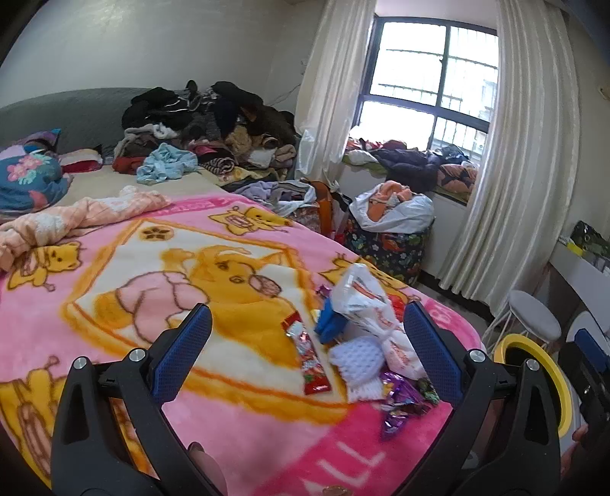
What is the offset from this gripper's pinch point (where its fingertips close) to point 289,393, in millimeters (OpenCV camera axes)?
(-17, 128, 86)

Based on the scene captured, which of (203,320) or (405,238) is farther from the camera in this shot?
(405,238)

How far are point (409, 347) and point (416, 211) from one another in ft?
3.563

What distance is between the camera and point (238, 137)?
58.29 inches

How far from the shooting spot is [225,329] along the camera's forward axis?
27.5 centimetres

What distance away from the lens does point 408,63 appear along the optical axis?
1837 mm

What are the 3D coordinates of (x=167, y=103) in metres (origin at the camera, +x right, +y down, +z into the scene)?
(-0.987, -1.000, 1.250)

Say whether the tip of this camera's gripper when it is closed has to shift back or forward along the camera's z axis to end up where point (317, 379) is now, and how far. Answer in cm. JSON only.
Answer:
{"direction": "forward", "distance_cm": 9.1}

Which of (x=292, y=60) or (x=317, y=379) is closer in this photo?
(x=317, y=379)

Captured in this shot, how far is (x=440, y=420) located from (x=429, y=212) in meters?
1.184

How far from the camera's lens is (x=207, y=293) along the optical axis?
0.342 meters

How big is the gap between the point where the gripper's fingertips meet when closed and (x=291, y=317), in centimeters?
17.3

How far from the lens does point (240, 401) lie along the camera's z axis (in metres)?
0.196

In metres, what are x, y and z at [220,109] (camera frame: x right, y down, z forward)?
(-0.593, -0.931, 1.381)

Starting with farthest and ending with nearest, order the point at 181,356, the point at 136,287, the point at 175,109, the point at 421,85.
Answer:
1. the point at 421,85
2. the point at 175,109
3. the point at 136,287
4. the point at 181,356

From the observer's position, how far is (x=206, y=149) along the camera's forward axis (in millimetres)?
1424

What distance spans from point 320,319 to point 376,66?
295.2cm

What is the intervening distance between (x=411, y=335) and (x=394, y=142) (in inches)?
77.55

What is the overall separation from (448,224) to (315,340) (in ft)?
4.710

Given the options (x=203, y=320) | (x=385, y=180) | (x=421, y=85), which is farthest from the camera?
(x=421, y=85)

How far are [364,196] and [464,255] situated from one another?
728 mm

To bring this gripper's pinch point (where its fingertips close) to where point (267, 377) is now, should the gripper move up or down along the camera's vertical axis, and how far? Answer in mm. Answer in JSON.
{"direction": "down", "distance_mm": 116}

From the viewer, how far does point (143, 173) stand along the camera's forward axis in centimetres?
90.6

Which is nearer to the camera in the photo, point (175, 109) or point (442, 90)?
point (175, 109)

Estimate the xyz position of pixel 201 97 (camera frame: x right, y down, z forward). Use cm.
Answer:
(-74.6, -105.1, 133.9)

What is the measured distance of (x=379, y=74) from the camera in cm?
210.8

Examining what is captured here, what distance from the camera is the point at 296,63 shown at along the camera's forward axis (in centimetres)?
195.3
